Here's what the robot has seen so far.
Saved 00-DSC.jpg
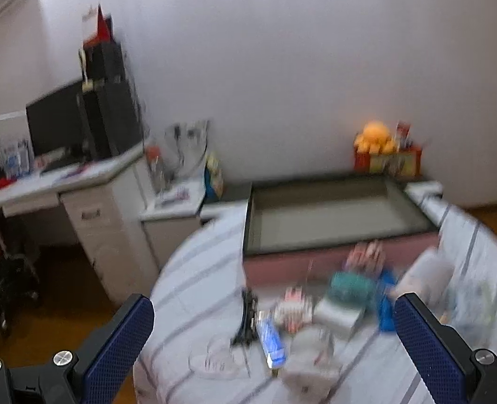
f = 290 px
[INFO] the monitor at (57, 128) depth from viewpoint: 1.39 m
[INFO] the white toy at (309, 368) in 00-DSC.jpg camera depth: 0.21 m
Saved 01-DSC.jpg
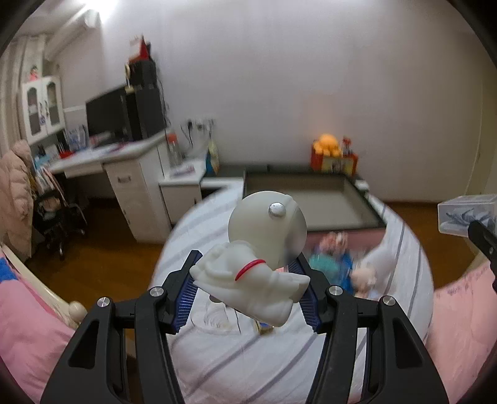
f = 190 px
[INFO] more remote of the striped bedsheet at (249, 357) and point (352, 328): the striped bedsheet at (249, 357)
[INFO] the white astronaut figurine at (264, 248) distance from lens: 0.09 m
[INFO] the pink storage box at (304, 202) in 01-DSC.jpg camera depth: 0.45 m
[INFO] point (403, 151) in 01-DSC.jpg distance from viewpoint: 1.27 m
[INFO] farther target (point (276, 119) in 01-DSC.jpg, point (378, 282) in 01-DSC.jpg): point (276, 119) in 01-DSC.jpg
